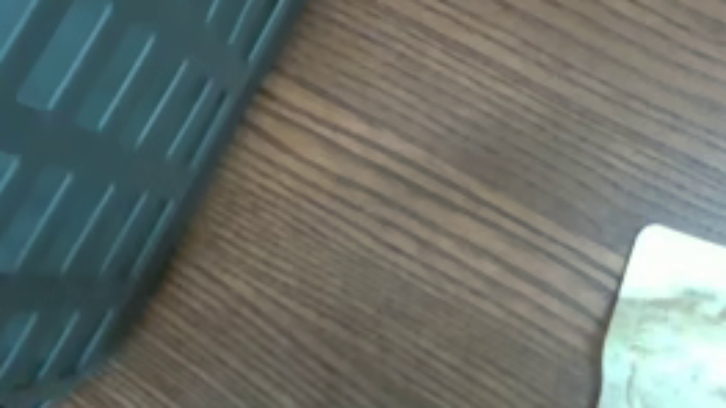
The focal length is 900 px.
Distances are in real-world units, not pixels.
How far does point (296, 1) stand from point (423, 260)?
0.10 metres

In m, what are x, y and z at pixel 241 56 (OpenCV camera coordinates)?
(-0.036, -0.045, 0.274)

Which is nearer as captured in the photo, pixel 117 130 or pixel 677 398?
pixel 117 130

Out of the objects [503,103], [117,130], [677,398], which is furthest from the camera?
[503,103]

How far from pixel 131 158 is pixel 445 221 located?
0.356ft

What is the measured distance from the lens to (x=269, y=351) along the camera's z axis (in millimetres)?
314

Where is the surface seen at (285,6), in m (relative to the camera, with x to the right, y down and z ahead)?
(-0.024, -0.063, 0.286)

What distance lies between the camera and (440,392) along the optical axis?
29.8 centimetres

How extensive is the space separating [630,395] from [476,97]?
0.363ft

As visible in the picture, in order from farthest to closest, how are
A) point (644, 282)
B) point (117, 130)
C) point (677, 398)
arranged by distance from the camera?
point (644, 282)
point (677, 398)
point (117, 130)

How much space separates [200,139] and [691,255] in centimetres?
16.0

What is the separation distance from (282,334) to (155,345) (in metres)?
0.04

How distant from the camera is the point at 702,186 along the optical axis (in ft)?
0.94

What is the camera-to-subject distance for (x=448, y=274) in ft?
0.99

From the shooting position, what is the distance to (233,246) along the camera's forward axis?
32.1 cm

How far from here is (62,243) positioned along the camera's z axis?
0.24 meters

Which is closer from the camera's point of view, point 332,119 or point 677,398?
point 677,398

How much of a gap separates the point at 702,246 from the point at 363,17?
5.59 inches

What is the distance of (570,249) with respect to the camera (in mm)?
294

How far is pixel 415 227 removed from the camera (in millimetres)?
307

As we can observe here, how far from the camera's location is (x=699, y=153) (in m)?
0.29

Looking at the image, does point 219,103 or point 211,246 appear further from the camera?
point 211,246

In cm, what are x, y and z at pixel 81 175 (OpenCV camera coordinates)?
(-6.7, -0.7, 22.5)
